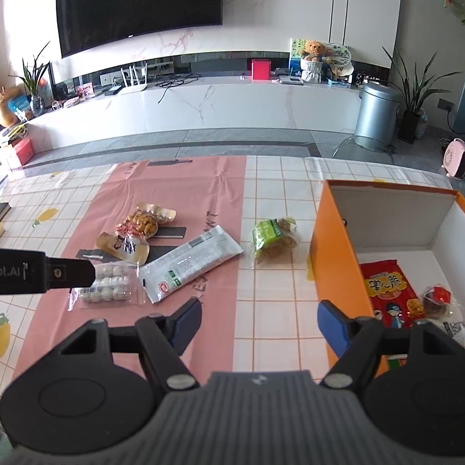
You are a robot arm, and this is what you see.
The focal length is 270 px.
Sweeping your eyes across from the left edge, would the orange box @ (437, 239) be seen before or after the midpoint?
after
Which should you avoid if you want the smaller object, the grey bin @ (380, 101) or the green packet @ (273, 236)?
the grey bin
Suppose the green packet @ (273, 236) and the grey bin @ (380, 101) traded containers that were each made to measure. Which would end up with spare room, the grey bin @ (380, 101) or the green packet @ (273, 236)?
the green packet
